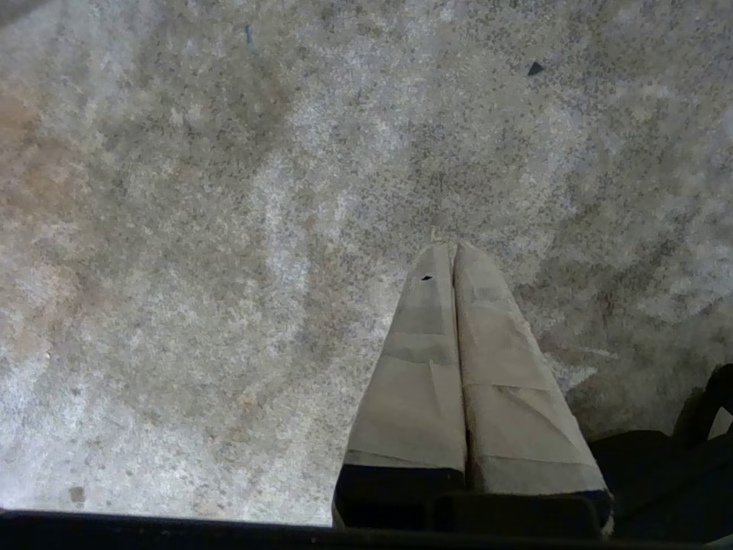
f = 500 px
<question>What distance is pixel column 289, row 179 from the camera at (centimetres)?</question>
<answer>Roughly 46.5 centimetres.</answer>
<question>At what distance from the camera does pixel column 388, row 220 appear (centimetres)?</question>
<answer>Roughly 46.5 centimetres.</answer>
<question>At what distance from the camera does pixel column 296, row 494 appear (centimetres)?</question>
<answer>Roughly 55.6 centimetres.</answer>
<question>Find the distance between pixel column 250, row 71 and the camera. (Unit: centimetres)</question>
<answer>Roughly 44.3 centimetres.</answer>
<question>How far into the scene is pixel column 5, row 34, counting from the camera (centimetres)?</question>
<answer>Roughly 45.8 centimetres.</answer>
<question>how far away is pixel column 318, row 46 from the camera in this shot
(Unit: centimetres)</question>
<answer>Roughly 43.2 centimetres.</answer>
